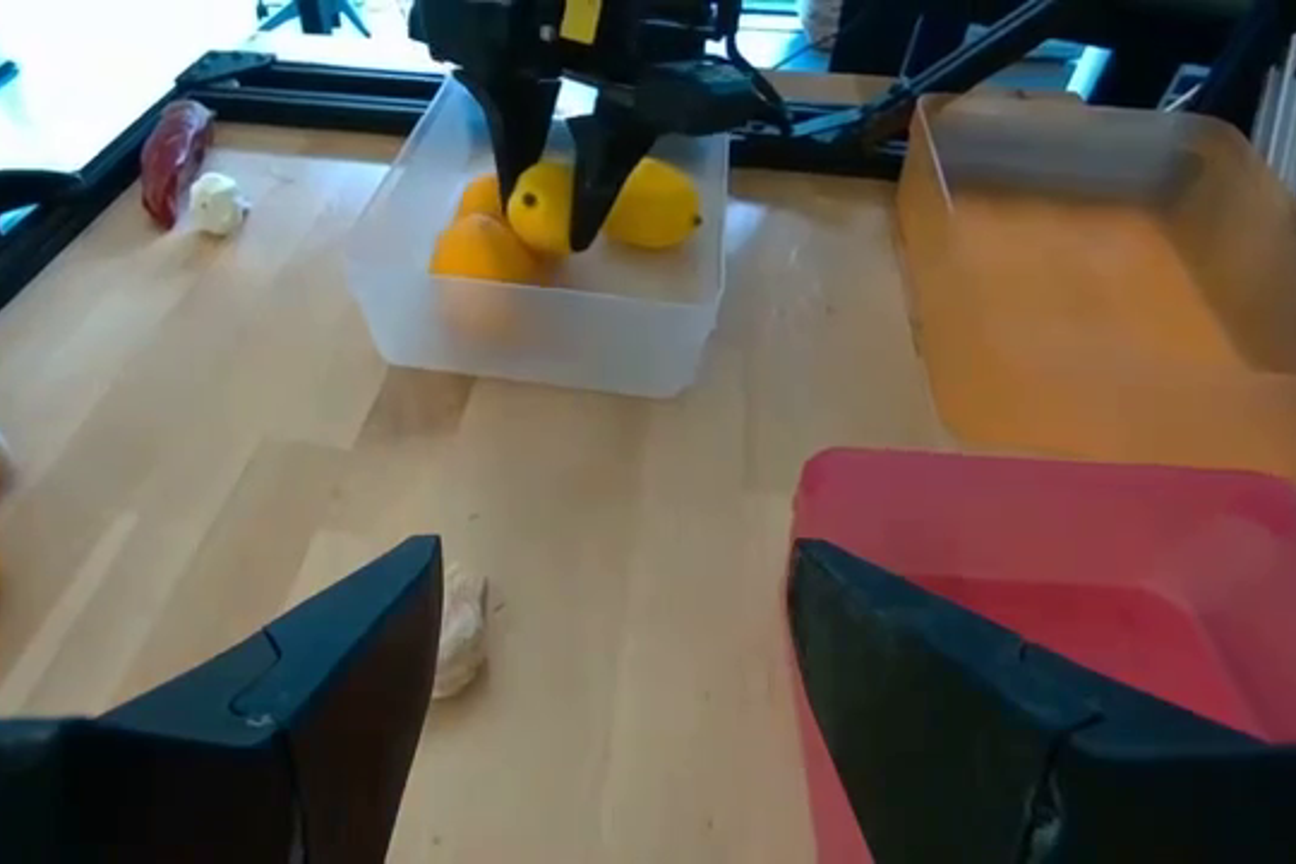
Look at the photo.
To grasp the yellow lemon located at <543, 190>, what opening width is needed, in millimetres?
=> 33 mm
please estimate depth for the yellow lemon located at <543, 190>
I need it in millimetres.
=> 395 mm
